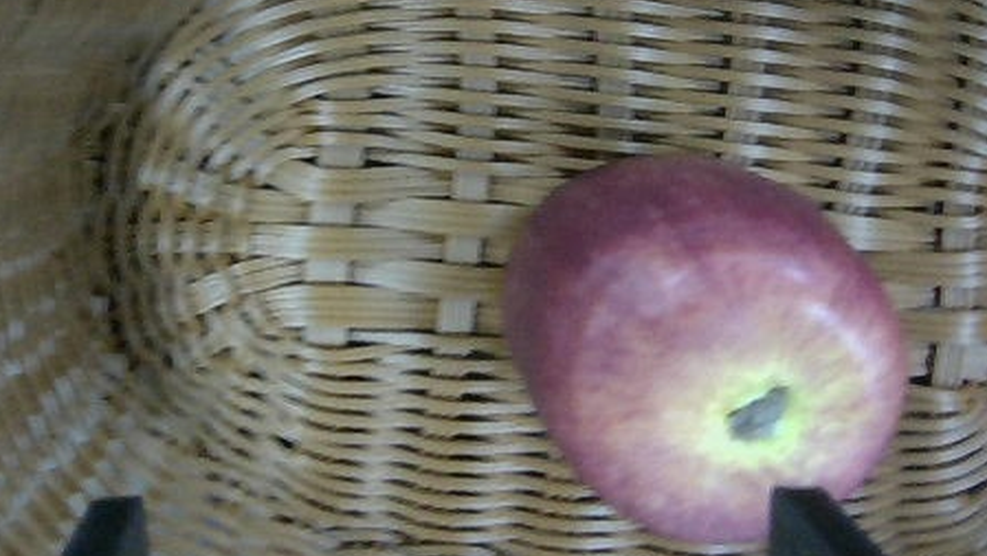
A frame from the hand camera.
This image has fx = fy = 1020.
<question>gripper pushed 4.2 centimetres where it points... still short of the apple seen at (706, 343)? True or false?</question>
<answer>false</answer>
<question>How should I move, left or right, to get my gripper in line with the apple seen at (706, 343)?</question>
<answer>That's right.</answer>
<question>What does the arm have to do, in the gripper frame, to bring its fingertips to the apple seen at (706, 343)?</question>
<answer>You'd move 4.7 centimetres to the right, 2.1 centimetres up and 2.5 centimetres forward.</answer>
